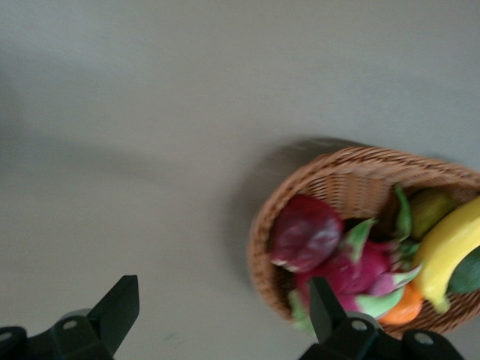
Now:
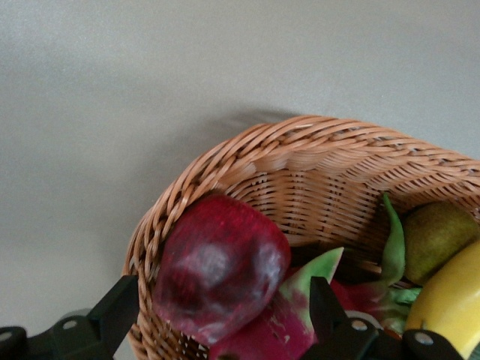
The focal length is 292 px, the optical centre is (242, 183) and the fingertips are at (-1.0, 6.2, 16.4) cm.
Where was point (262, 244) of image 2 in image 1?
[328, 220]
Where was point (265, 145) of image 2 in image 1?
[326, 166]
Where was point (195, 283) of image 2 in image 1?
[295, 241]
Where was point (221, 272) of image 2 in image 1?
[308, 236]
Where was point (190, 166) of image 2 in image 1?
[286, 180]
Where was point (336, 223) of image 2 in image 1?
[364, 204]
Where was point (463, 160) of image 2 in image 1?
[441, 164]
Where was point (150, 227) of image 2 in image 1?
[265, 214]
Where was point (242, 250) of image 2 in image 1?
[319, 223]
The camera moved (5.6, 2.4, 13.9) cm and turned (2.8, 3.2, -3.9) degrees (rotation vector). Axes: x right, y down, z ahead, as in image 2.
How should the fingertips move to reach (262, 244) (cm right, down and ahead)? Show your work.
Same point in image 1: (328, 220)
Lens distortion: small
Without the rotation = (328, 220) rotated by (-2.8, -3.2, 3.9) degrees = (308, 239)
Disparity in x = 308 - 262 = 46 px
Pixels from centre = 308 - 242 = 66 px
Depth = (focal length * move right - pixels from centre * move ahead) / disparity = (292 * 5.6 - 66 * 13.9) / 46 = (1635.2 - 917.4) / 46 = 717.8 / 46 = 15.6 cm
Right of the camera = (x - centre x) * depth / focal length = (262 - 242) * 15.6 / 292 = 1.1 cm
Down from the camera = (y - centre y) * depth / focal length = (244 - 183) * 15.6 / 292 = 3.3 cm
Offset = (right, down, depth) - fingertips = (1.1, 3.3, 15.6) - (-1.0, 6.2, 16.4) = (2.1, -2.9, -0.8) cm
Is that point where the fingertips would close? no
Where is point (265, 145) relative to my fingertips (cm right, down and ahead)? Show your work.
Same point in image 1: (326, 166)
Lens distortion: small
Without the rotation = (326, 166) rotated by (-2.8, -3.2, 3.9) degrees = (309, 186)
Disparity in x = 309 - 265 = 44 px
Pixels from centre = 309 - 242 = 67 px
Depth = (focal length * move right - pixels from centre * move ahead) / disparity = (292 * 5.6 - 67 * 13.9) / 44 = (1635.2 - 931.3) / 44 = 703.9 / 44 = 16.0 cm
Right of the camera = (x - centre x) * depth / focal length = (265 - 242) * 16.0 / 292 = 1.3 cm
Down from the camera = (y - centre y) * depth / focal length = (145 - 183) * 16.0 / 292 = -2.1 cm
Offset = (right, down, depth) - fingertips = (1.3, -2.1, 16.0) - (-1.0, 6.2, 16.4) = (2.3, -8.3, -0.4) cm
Is that point where the fingertips would close? no
